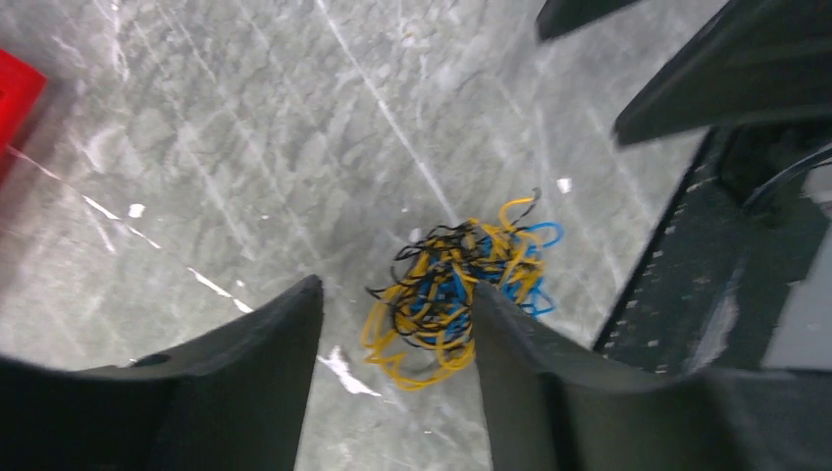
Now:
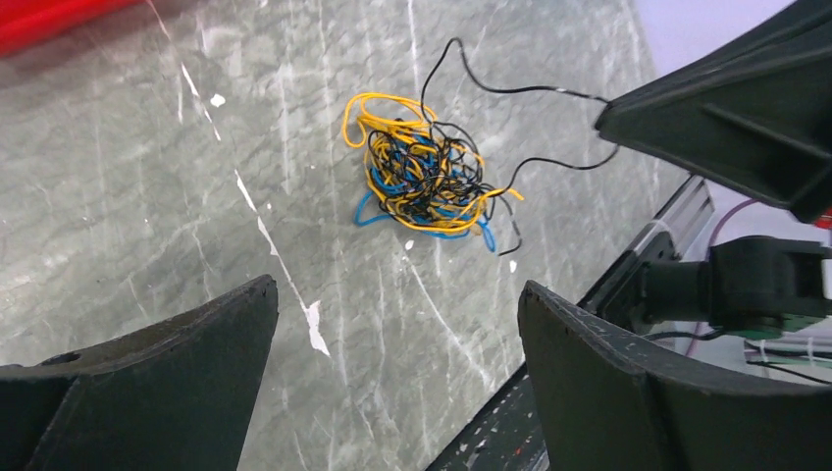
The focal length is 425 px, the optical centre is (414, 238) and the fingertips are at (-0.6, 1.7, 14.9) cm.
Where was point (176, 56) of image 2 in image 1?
[74, 193]
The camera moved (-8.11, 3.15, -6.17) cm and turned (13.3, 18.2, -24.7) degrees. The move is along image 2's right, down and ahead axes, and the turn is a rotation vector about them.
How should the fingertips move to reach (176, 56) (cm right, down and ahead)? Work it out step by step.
Match in image 1: (74, 193)
Lens distortion: small
With the camera's turn undone = (74, 193) rotated by (-13.3, -18.2, 24.7) degrees = (-148, 72)
Shift in x = -148 - 176 = -324 px
Pixels from centre = -148 - 414 = -562 px
Depth = (focal length * move right - pixels from centre * move ahead) / shift = (425 * (-8.11) - (-562) * (-6.17)) / (-324) = (-3446.75 - 3467.54) / (-324) = -6914.29 / (-324) = 21.3 cm
Right of the camera ≈ -12.1 cm
Down from the camera ≈ -9.3 cm
Offset = (right, down, depth) - fingertips = (-12.1, -9.3, 21.3) - (-0.6, 1.7, 14.9) = (-11.5, -11.0, 6.4) cm
Between the fingers? no
